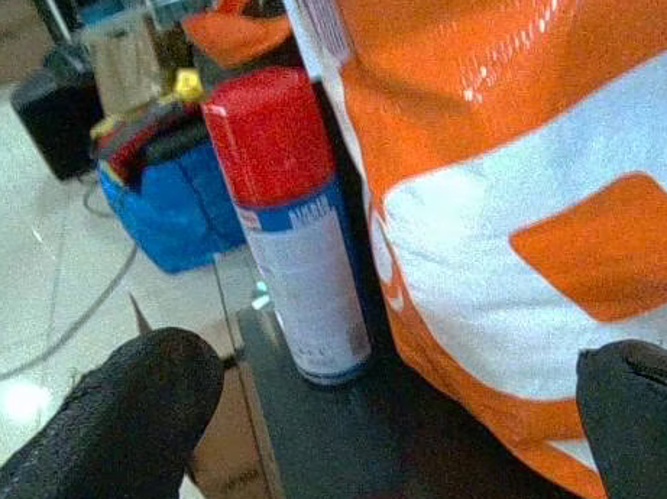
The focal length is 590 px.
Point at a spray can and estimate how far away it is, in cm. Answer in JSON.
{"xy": [262, 117], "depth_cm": 28.9}
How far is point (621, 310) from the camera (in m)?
0.225
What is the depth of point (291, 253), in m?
0.341
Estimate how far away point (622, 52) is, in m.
0.175
